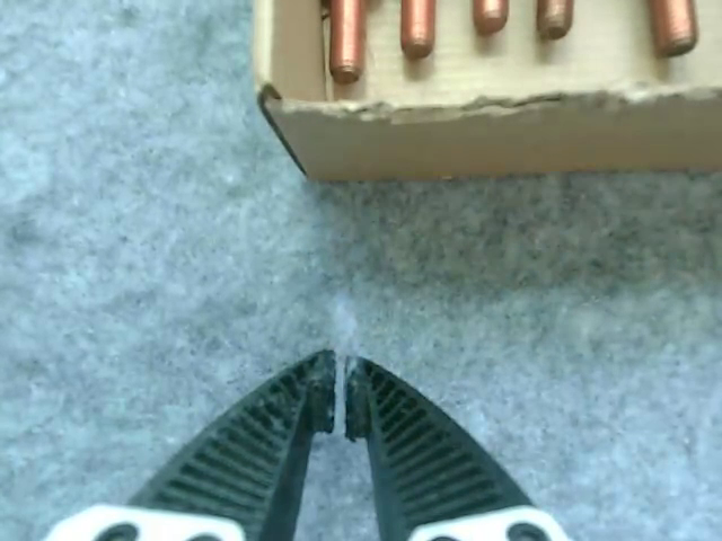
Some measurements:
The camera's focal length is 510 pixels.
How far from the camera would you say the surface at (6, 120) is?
Looks like 15.4cm.
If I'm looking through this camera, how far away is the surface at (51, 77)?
Estimated at 15.5cm.
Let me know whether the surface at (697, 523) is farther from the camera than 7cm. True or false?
true
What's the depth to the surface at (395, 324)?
It's roughly 13.9cm from the lens.
